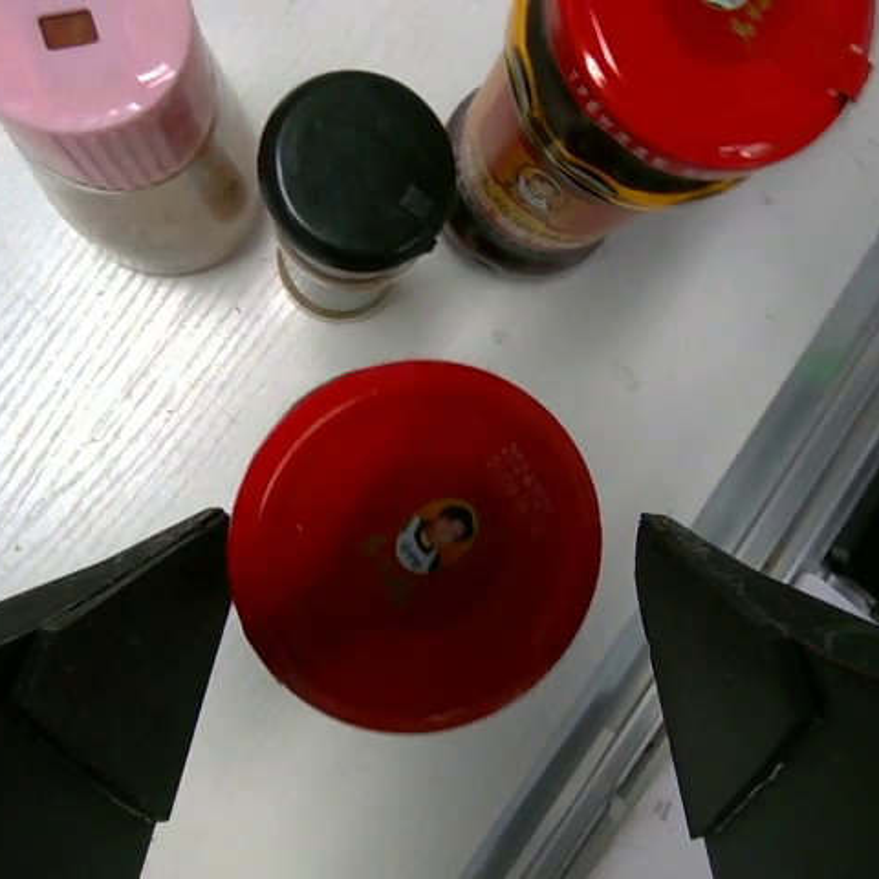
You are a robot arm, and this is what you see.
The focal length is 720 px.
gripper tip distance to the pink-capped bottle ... 104 millimeters
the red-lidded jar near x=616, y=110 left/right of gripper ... right
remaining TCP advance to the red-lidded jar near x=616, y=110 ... 47 millimeters
